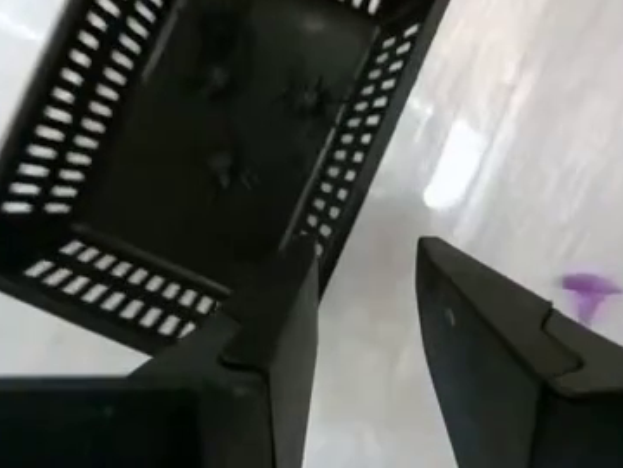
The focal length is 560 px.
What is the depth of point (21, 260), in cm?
18.8
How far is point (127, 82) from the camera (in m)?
0.221
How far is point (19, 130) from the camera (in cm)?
17.8
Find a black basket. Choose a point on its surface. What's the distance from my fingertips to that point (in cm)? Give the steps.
Where the fingertips would meet: at (370, 261), depth ≈ 11.0 cm
Black basket: at (237, 45), depth ≈ 22.9 cm
Ahead = object depth - fingertip depth = 22.9 - 11.0 = 11.9 cm
Right of the fingertips ≈ -4.3 cm
Down from the fingertips ≈ -6.7 cm
Straight-line distance = sqrt(ahead^2 + right^2 + down^2) = sqrt(11.9^2 + (-4.3)^2 + (-6.7)^2) = 14.3 cm
